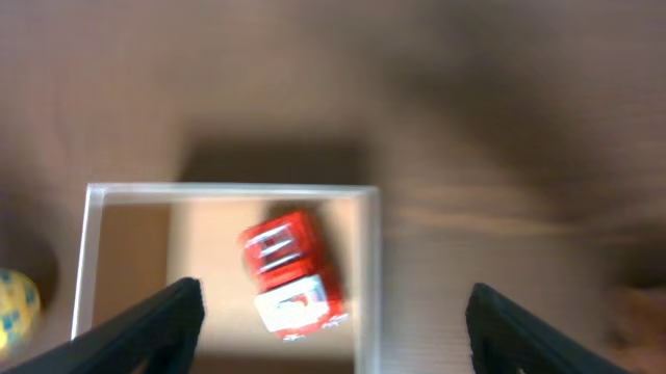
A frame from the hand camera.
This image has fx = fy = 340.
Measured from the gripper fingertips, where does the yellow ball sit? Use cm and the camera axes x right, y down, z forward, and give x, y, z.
(-25.9, 5.8, 18.4)
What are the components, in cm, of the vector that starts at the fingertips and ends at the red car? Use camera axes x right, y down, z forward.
(-2.1, 4.7, 13.5)
